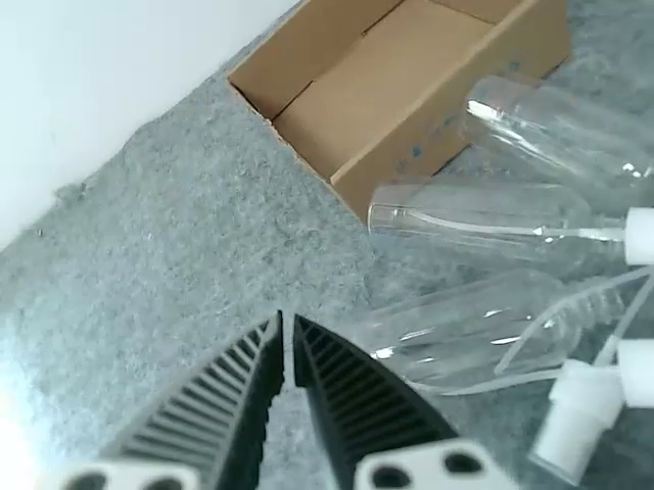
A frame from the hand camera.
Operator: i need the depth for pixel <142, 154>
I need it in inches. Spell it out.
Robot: Twenty inches
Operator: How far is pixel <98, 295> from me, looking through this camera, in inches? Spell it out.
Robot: Eighteen inches
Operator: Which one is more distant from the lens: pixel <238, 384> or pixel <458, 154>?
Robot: Pixel <458, 154>
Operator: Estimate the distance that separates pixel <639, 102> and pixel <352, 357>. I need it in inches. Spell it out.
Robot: Nine inches
